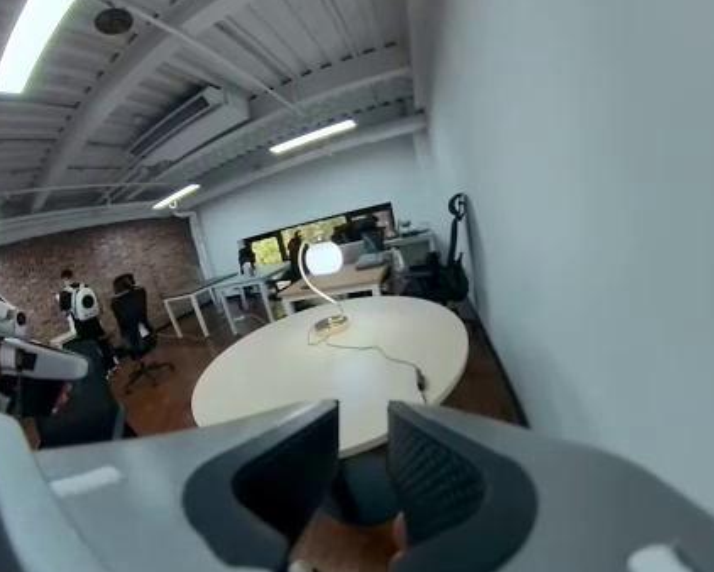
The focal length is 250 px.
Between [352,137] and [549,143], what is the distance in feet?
11.465

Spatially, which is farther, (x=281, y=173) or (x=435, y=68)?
(x=281, y=173)

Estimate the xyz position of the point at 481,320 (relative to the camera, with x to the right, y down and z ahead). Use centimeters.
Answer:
(104.2, 29.4, 200.9)

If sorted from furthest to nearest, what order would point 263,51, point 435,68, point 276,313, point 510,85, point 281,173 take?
1. point 281,173
2. point 276,313
3. point 263,51
4. point 435,68
5. point 510,85

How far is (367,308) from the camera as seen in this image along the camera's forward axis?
1.187 meters

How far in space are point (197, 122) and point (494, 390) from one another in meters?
3.467

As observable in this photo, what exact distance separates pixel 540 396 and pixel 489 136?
116.3 centimetres

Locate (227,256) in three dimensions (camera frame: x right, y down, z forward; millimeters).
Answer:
(-2876, -651, 5335)

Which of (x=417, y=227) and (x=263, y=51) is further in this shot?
(x=417, y=227)

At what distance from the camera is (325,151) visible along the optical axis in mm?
3698

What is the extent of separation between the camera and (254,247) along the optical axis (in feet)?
17.178

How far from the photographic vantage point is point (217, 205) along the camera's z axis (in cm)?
501.6

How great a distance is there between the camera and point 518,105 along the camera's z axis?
0.650 meters

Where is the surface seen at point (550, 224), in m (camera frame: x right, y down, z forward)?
(0.593, -0.188, 0.659)

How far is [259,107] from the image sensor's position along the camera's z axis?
2.517m

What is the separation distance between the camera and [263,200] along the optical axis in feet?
15.544

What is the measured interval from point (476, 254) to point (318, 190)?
3384 millimetres

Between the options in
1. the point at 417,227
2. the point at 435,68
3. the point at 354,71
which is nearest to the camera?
the point at 435,68

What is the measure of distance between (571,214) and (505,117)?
508 mm

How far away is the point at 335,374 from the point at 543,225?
2.628 feet

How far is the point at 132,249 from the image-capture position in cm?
403.8

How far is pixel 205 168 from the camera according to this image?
4.073m
